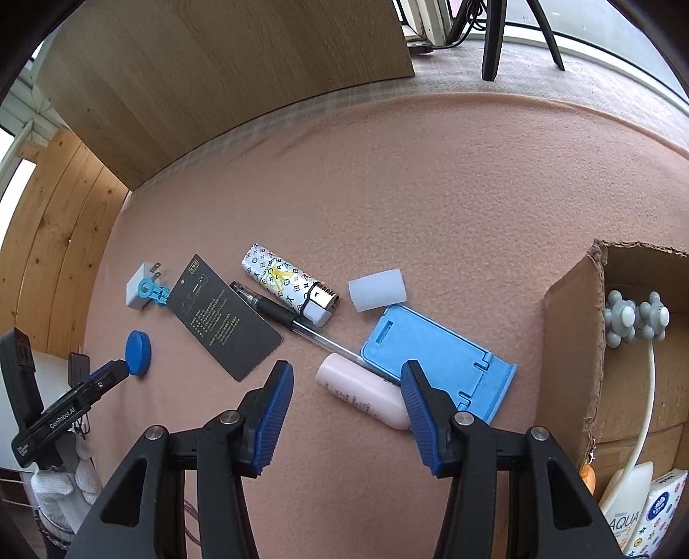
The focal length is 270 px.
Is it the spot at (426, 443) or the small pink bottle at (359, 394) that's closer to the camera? The spot at (426, 443)
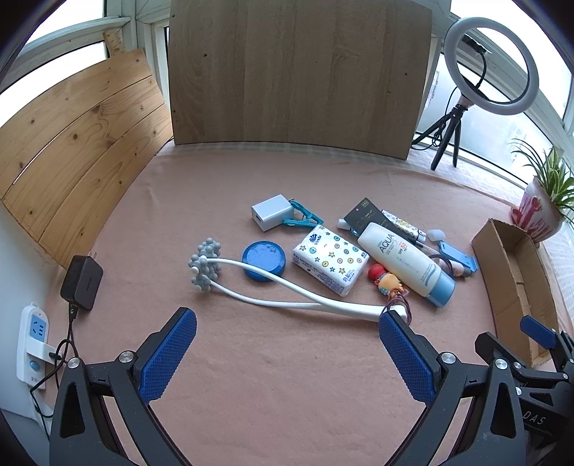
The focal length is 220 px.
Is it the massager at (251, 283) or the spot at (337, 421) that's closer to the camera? The spot at (337, 421)
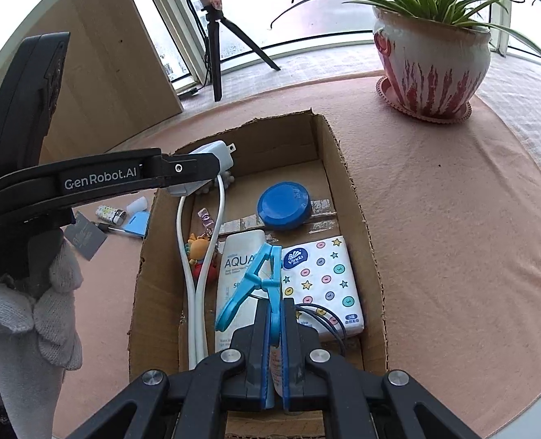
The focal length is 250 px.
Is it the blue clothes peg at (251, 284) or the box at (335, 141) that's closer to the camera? The blue clothes peg
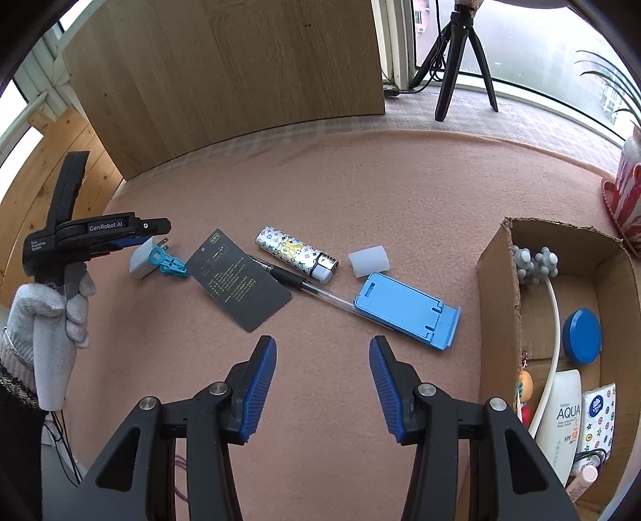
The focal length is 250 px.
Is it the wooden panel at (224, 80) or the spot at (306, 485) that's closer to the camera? The spot at (306, 485)
